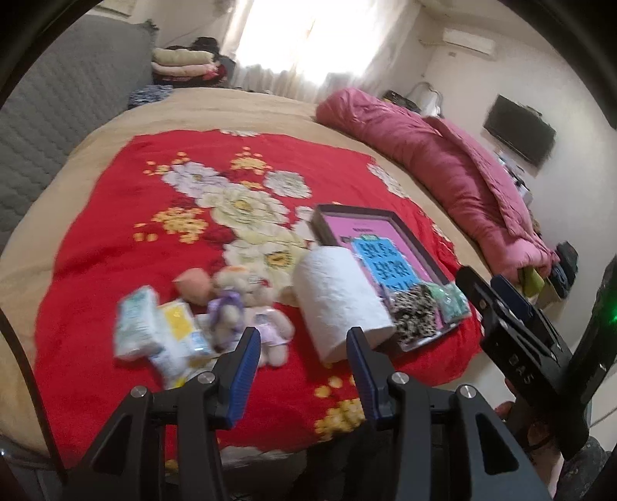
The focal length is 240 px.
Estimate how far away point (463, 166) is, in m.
0.712
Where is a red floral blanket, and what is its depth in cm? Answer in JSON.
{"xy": [181, 200], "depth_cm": 38.2}
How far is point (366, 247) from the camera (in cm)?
44.5
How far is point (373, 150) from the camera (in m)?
1.039
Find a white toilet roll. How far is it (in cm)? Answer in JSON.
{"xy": [337, 300], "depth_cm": 25.1}
